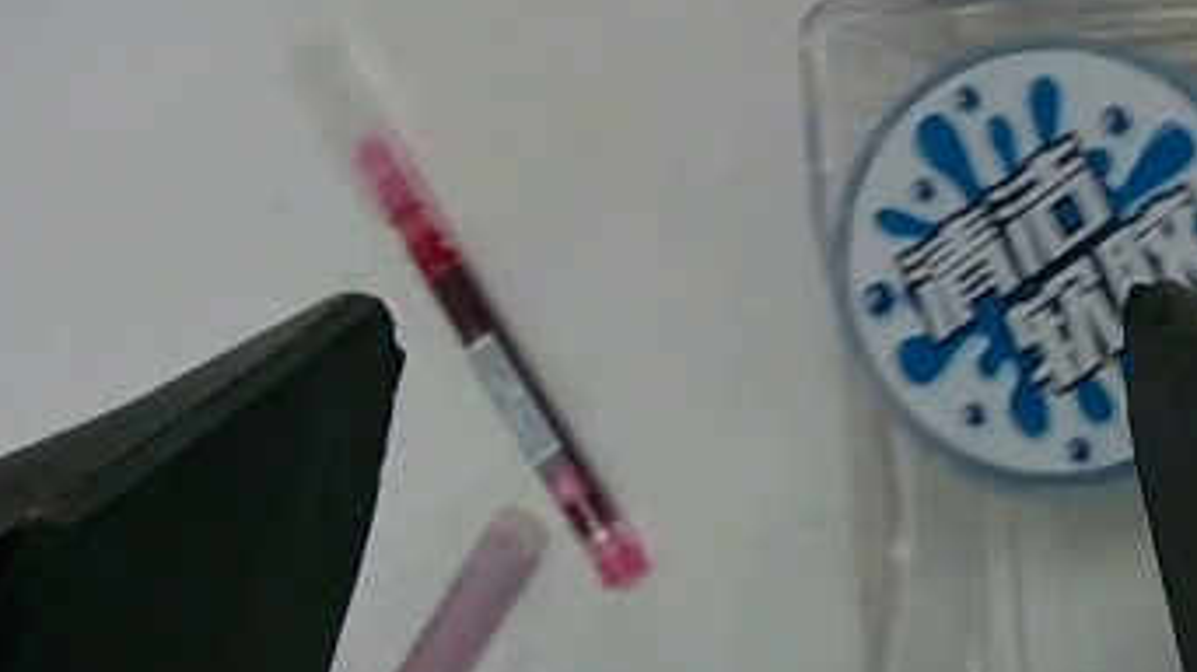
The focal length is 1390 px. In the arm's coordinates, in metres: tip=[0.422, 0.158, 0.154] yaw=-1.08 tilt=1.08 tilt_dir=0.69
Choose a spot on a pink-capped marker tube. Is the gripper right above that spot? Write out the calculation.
Pink-capped marker tube: pixel (358, 127)
Going straight down, the gripper lands at: (899, 333)
Gap right in the image ~ -0.150 m
Gap up in the image ~ 0.053 m
Image right, in the arm's axes = (cos(yaw), sin(yaw)) = (cos(-1.08), sin(-1.08)) = (0.471, -0.882)
Image up, in the arm's axes = (-sin(yaw), cos(yaw)) = (0.882, 0.471)
Move = gap right * image right + gap up * image up = -0.150 * (0.471, -0.882) + 0.053 * (0.882, 0.471) = (-0.024, 0.157) m
Goal = tip + move = (0.422, 0.158) + (-0.024, 0.157) = (0.398, 0.315) m
Length of the move = sqrt((-0.024)**2 + 0.157**2) = 0.159 m
Lined up (within 0.02 m)? 0.159 >= 0.02, so no
